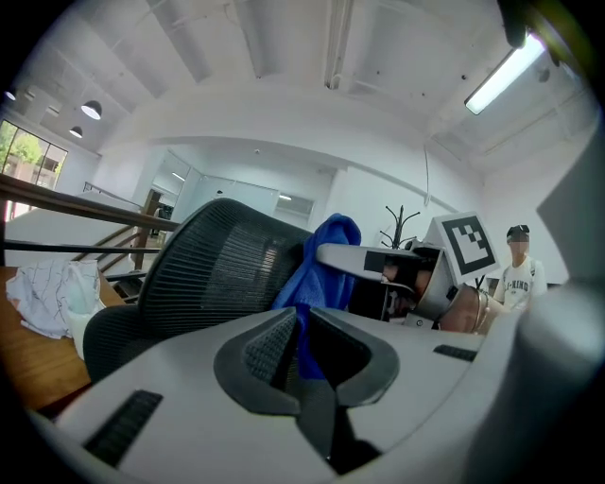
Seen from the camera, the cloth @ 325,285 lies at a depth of 0.15 m.
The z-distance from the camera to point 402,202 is 1.35 m.
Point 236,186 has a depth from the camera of 3.41 m.
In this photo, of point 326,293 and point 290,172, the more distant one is point 290,172.
